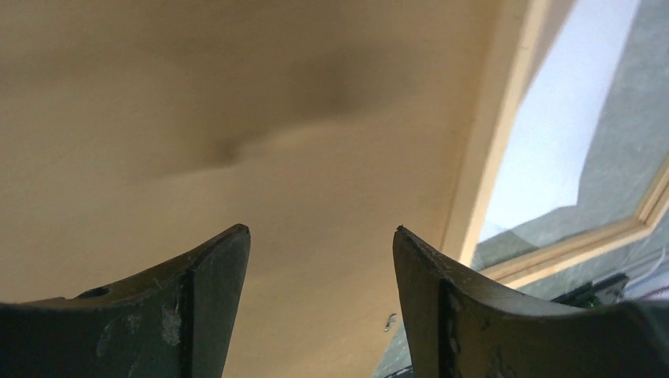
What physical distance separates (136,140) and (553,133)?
0.301 metres

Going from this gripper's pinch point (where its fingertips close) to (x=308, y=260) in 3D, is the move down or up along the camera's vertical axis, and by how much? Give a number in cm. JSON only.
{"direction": "down", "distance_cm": 3.0}

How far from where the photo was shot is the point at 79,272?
0.573 feet

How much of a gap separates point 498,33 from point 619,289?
0.513 meters

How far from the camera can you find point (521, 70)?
0.759 ft

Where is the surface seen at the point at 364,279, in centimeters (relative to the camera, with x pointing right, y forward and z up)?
(2.5, 26.9, -7.0)

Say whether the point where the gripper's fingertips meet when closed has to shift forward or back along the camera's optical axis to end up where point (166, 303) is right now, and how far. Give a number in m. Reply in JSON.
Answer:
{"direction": "back", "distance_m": 0.074}

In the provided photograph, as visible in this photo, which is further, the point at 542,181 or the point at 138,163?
the point at 542,181

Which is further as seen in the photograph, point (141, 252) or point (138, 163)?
point (141, 252)

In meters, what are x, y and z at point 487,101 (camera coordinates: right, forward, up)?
(0.106, 0.232, 0.061)

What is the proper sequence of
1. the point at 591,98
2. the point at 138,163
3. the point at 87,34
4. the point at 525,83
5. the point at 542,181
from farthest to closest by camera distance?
1. the point at 542,181
2. the point at 591,98
3. the point at 525,83
4. the point at 138,163
5. the point at 87,34

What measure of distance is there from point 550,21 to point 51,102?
0.923 ft

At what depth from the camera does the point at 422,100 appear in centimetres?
20.9

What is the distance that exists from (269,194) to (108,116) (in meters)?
0.087

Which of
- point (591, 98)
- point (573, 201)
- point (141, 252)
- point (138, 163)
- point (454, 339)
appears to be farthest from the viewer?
point (573, 201)

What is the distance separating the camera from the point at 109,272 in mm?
181

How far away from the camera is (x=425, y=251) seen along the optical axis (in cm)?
10.8

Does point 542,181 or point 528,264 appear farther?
point 528,264

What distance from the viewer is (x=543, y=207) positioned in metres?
0.330

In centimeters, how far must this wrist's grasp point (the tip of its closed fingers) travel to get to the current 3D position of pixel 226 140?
6.9

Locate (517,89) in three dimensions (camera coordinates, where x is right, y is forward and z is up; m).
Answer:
(0.130, 0.238, 0.072)

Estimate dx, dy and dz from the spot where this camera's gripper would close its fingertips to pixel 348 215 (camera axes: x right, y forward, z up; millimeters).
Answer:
(16, 80, 1)

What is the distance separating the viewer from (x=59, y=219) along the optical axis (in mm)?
159

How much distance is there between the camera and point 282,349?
0.881ft

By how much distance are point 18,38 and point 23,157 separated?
0.157 ft

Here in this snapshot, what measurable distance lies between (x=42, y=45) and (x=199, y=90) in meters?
0.057

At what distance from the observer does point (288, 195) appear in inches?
7.99
